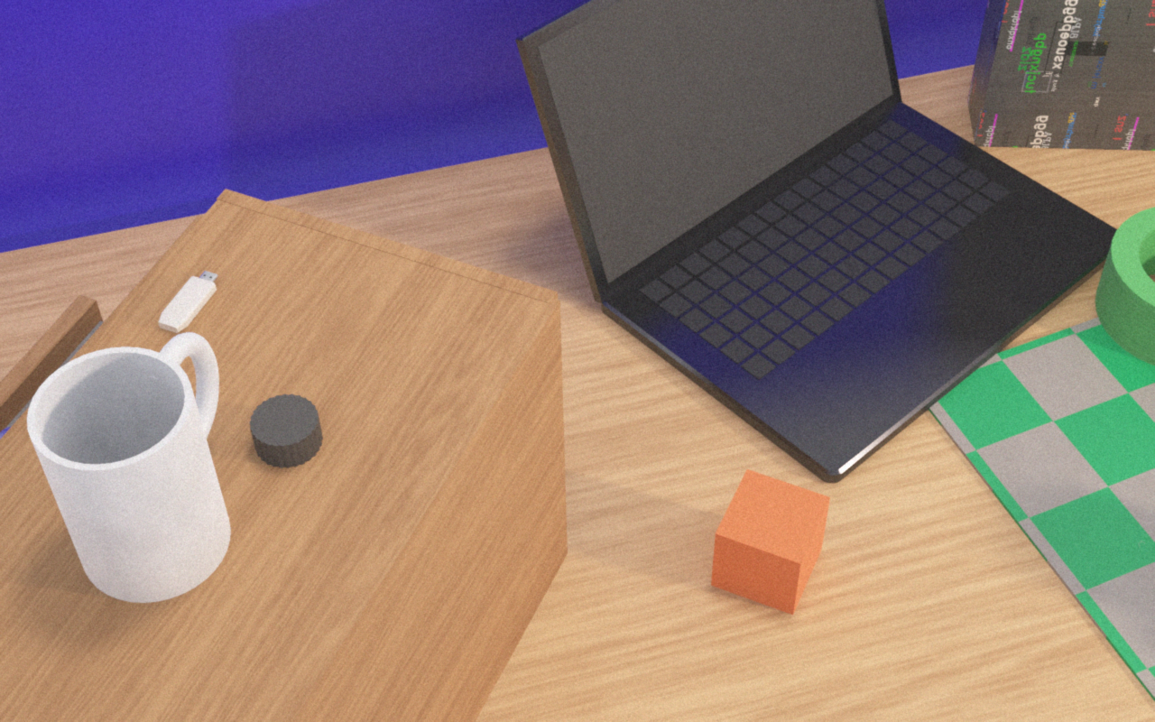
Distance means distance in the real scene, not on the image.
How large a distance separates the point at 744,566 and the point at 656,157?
30.7 cm

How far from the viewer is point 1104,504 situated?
3.259 feet

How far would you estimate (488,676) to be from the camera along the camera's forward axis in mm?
900

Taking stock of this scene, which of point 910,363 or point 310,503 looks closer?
point 310,503

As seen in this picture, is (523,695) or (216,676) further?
(523,695)

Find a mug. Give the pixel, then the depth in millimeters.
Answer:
(150, 496), 651 millimeters

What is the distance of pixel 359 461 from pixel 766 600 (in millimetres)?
303

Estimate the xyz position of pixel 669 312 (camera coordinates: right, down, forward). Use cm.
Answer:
(6.1, -3.2, 109.4)

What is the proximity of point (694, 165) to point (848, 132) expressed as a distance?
6.13 inches

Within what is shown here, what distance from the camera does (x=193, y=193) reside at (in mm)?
1218

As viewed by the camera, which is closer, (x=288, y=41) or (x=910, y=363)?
(x=910, y=363)

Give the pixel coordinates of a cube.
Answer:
(769,541)

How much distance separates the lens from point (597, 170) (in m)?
1.071

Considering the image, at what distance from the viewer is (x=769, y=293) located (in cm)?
110.4

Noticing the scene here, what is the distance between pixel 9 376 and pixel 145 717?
0.347 meters

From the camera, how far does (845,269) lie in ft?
3.672

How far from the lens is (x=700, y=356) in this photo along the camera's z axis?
1068 mm

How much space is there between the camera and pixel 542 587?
3.113 feet

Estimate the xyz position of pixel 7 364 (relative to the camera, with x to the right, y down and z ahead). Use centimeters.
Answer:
(-38.0, 0.2, 108.7)
